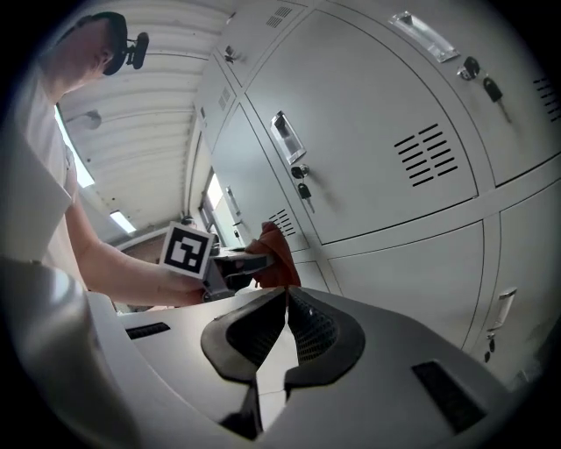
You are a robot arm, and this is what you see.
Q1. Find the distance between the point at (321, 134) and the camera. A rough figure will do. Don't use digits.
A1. Eighteen centimetres

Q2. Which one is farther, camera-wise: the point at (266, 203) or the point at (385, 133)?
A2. The point at (266, 203)

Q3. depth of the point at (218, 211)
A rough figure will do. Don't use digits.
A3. Two hundred fifty-eight centimetres

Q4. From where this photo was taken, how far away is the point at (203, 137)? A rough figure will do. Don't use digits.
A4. Forty-eight centimetres

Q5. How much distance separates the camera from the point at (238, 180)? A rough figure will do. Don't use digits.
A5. Thirty-seven centimetres

